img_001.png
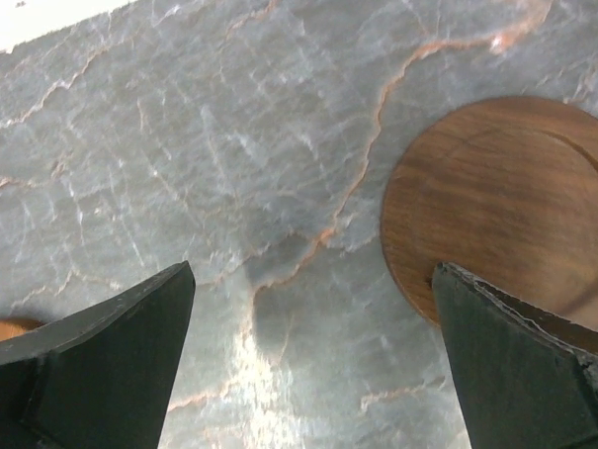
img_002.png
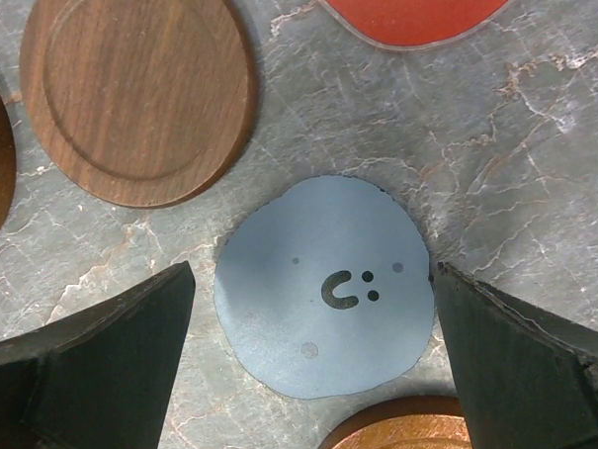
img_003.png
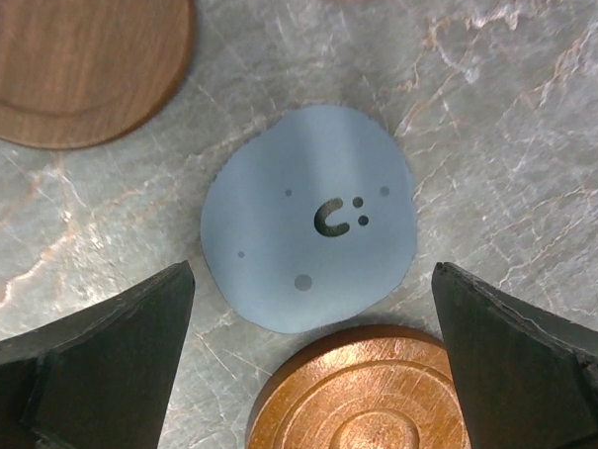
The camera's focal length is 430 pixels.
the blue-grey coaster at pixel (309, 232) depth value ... 0.159m
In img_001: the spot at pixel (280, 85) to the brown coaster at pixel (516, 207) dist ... 0.102m
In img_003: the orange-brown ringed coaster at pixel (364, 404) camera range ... 0.176m
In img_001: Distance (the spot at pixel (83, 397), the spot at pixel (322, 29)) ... 0.150m
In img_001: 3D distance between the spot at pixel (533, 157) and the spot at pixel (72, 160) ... 0.194m
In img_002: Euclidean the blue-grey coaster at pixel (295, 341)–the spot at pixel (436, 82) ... 0.107m
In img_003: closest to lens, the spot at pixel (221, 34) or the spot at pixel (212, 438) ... the spot at pixel (221, 34)
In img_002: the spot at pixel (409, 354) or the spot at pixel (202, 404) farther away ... the spot at pixel (202, 404)
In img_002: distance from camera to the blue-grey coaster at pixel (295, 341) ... 0.166m
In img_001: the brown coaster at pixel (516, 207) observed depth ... 0.145m
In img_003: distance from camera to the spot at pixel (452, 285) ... 0.128m
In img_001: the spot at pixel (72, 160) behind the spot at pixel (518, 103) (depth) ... 0.055m
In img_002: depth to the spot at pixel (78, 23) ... 0.152m
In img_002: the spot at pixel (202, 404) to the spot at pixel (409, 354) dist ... 0.090m
